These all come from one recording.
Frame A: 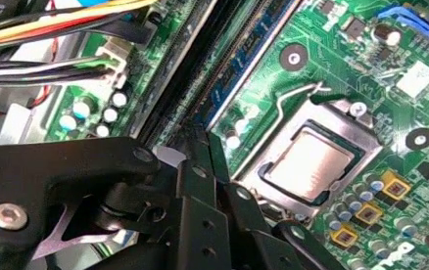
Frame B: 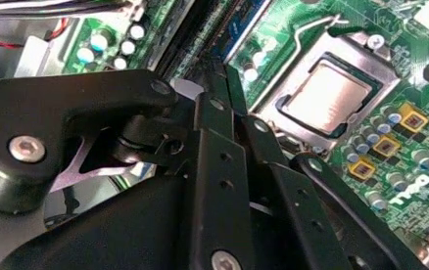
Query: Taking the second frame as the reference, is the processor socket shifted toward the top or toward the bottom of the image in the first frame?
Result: toward the bottom
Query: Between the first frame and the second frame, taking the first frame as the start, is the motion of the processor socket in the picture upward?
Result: yes
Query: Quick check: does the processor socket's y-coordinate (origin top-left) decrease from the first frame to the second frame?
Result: yes
